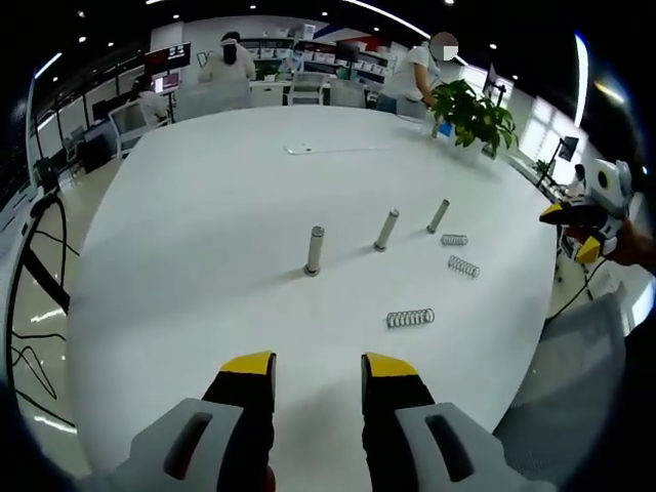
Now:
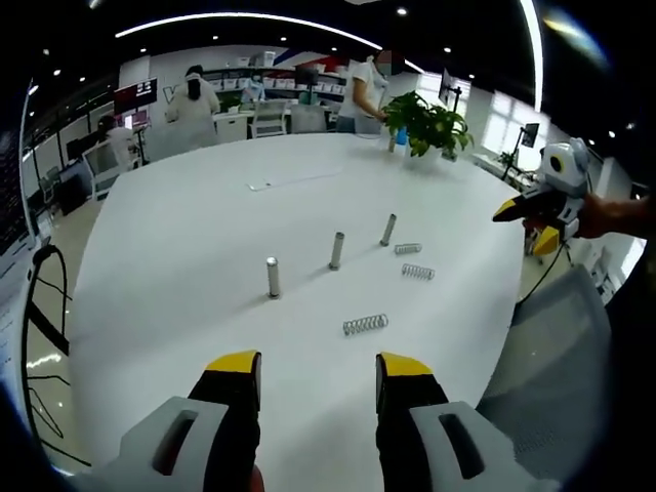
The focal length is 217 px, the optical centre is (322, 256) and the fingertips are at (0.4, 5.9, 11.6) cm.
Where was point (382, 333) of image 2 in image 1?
[426, 329]
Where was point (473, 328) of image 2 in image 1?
[509, 335]
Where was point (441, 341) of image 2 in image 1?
[480, 346]
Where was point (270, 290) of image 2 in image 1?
[307, 265]
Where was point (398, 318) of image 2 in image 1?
[443, 315]
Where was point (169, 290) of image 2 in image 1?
[189, 254]
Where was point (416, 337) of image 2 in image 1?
[459, 339]
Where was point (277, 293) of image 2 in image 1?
[315, 269]
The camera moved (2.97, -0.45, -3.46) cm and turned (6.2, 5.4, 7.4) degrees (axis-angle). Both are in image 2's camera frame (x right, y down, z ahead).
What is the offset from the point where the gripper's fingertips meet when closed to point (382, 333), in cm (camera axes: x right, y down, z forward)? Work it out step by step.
In image 1: (426, 329)
Lens distortion: too large to triangulate
Depth by eye: about 23.6 cm
Right of the camera: about 6.9 cm
Down from the camera: about 9.0 cm
Offset = (right, down, depth) - fingertips = (6.9, 9.0, 23.6) - (0.4, 5.9, 11.6) = (6.5, 3.1, 12.0) cm
If I closed now, would that point be between the fingertips? no
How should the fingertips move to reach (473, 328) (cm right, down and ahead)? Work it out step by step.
In image 1: (509, 335)
Lens distortion: too large to triangulate
Depth by eye: about 24.4 cm
Right of the camera: about 21.5 cm
Down from the camera: about 10.4 cm
Offset = (right, down, depth) - fingertips = (21.5, 10.4, 24.4) - (0.4, 5.9, 11.6) = (21.1, 4.5, 12.8) cm
If I closed now, would that point be between the fingertips? no
